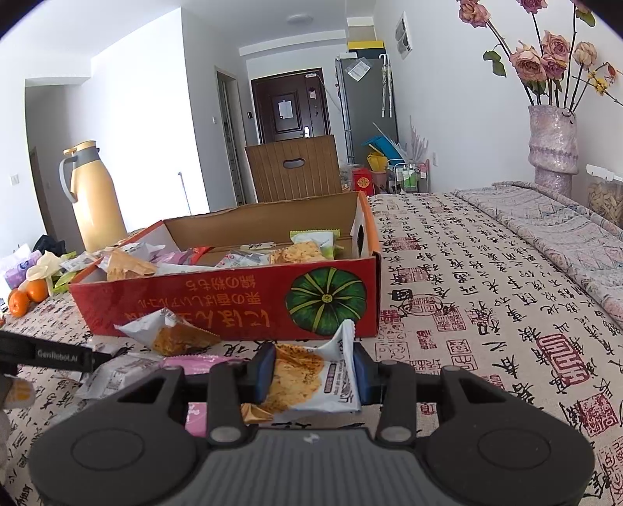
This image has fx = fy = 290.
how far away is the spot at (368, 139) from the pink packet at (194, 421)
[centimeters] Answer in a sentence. My estimate is 305.3 cm.
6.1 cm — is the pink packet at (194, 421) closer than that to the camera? no
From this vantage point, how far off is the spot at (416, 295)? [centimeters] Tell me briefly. Depth: 26.3 cm.
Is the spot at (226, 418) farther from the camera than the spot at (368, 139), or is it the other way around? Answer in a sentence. I'd go with the spot at (368, 139).
